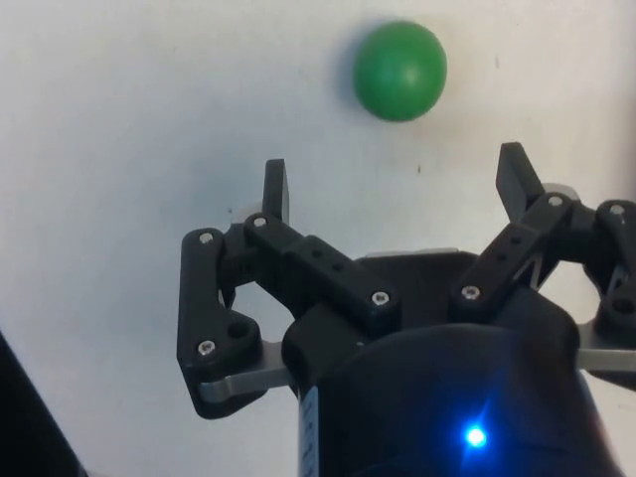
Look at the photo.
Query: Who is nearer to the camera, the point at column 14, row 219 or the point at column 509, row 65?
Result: The point at column 509, row 65 is nearer.
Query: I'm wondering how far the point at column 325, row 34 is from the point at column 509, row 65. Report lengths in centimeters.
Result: That's roughly 9.2 cm.
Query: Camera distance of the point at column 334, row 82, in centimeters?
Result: 30.9 cm.
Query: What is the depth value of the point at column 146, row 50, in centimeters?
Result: Close to 30.1 cm.
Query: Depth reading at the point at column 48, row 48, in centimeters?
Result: The depth is 30.2 cm.
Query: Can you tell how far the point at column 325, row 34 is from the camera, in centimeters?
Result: Around 29.3 cm.
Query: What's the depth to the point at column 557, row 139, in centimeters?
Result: 32.7 cm.
